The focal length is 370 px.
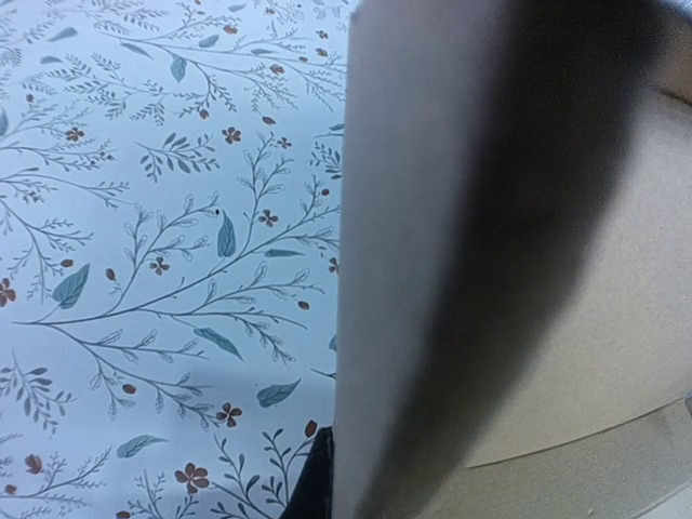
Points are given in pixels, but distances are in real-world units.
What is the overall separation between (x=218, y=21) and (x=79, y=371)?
35.4 cm

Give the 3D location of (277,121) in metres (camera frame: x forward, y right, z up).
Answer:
(0.306, -0.057, 0.116)

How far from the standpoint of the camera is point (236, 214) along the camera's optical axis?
0.26m

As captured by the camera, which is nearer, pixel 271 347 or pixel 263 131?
pixel 271 347

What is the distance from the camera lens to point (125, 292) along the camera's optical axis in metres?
0.20

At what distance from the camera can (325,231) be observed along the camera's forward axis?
286mm

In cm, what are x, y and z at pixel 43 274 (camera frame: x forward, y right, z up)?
(17.8, -18.6, -1.2)

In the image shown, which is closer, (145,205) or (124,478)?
(124,478)

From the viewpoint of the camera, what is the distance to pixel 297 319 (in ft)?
0.81

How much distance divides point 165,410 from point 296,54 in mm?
354

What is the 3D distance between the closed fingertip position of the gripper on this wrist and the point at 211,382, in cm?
14.1

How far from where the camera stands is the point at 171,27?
0.29m

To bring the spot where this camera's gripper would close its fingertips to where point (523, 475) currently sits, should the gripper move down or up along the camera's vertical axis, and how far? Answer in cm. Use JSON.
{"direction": "down", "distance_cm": 2.8}

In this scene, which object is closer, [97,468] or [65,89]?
[97,468]

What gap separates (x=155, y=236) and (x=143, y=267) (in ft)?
0.08

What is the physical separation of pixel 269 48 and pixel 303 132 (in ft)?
0.39

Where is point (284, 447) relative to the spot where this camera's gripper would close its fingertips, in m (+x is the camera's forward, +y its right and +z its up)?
(0.117, -0.037, -0.069)

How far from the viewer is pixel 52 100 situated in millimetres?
214

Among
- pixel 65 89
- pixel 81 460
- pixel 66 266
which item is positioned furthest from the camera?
pixel 65 89

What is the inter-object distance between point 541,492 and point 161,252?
9.54 inches

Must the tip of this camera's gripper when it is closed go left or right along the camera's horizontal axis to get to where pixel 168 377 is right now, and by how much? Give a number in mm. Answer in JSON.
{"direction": "left", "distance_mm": 105}

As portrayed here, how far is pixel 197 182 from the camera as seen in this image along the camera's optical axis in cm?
25.1

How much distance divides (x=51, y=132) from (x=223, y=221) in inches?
6.19

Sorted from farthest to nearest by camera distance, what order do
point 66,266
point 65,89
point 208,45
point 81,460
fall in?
1. point 208,45
2. point 65,89
3. point 66,266
4. point 81,460

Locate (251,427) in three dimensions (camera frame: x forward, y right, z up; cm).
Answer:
(20.6, -5.6, -10.7)

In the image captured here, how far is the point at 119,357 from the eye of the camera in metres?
0.18

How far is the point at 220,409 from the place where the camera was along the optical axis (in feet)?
0.66
